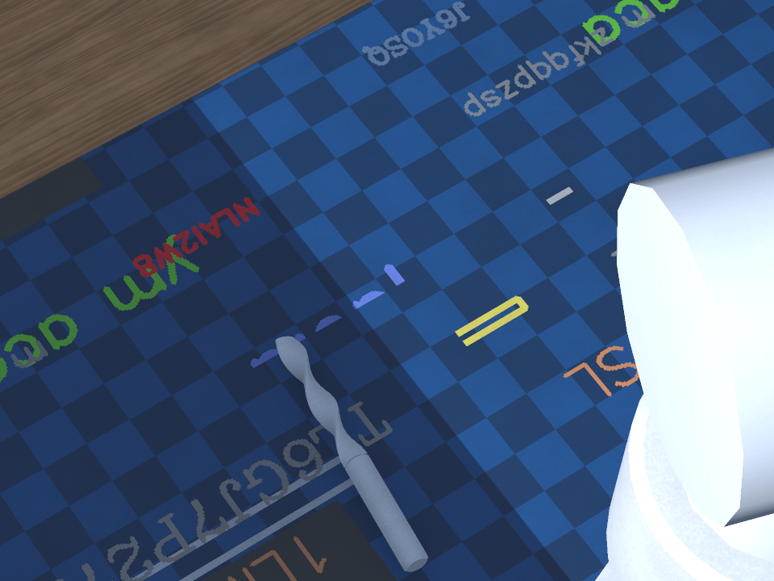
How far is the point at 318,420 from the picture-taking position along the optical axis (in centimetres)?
93.4

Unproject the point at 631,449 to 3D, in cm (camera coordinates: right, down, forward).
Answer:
(5.5, 3.6, 57.3)

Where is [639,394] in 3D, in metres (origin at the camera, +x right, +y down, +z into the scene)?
(0.094, 0.039, 0.944)

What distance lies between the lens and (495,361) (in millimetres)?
951

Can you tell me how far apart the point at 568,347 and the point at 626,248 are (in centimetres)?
43.4

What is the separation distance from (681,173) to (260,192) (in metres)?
0.500

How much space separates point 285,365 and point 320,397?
0.068 ft

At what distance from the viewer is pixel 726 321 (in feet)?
1.541

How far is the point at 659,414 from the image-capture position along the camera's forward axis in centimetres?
52.8

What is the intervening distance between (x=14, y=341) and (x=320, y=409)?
12.0 cm

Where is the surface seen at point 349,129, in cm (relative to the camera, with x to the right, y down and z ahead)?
(-1.5, -6.4, 100.7)

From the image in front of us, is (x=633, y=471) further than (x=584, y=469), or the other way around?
(x=584, y=469)

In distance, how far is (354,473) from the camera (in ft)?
3.006

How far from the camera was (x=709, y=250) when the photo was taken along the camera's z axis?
18.70 inches

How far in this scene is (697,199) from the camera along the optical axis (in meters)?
0.485

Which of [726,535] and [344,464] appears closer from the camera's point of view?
[726,535]

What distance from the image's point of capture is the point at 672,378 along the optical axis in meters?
0.510

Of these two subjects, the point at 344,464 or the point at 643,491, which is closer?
the point at 643,491

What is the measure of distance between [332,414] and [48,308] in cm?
12.0

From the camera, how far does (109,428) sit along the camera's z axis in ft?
3.068

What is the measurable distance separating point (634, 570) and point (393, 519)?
32.4 centimetres
